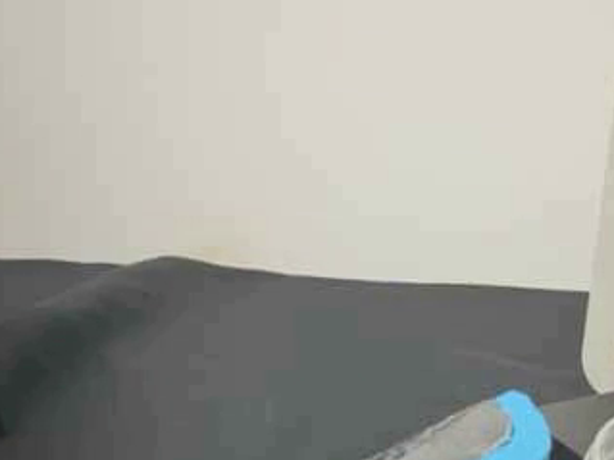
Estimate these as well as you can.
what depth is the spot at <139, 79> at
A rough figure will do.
93 cm
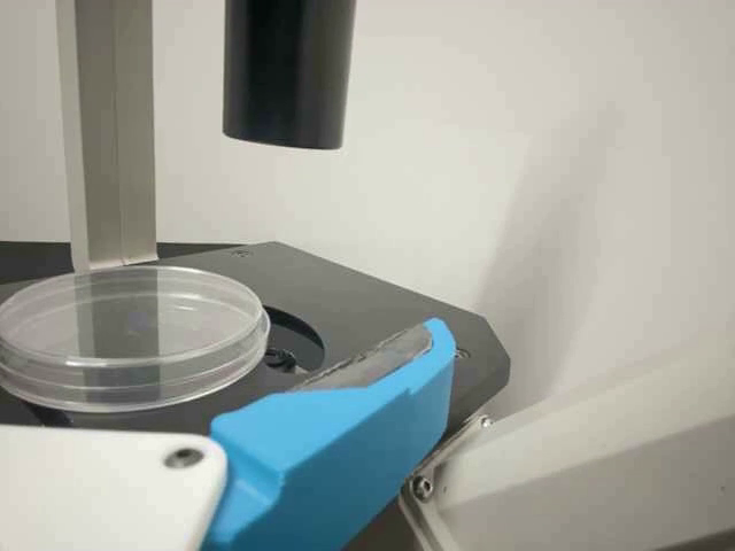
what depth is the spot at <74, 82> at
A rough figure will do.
24 cm
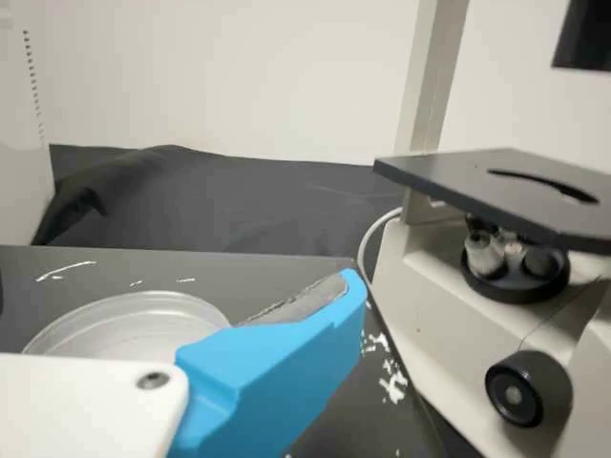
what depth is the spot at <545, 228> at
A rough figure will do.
22 cm
